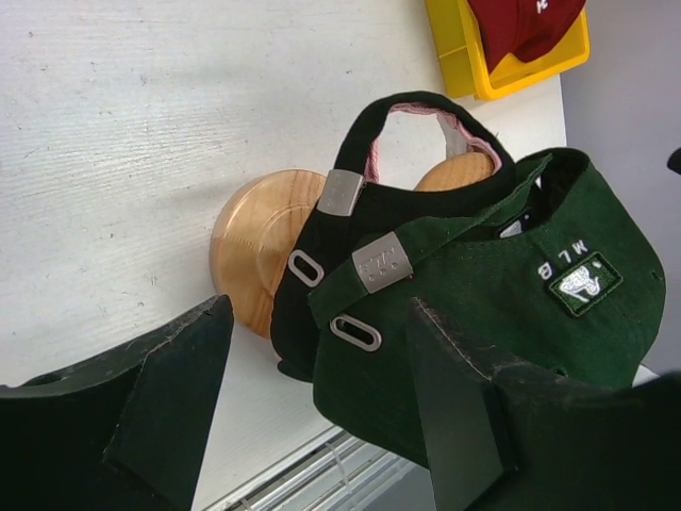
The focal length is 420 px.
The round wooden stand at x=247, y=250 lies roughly 8.0 inches from the fingertips.
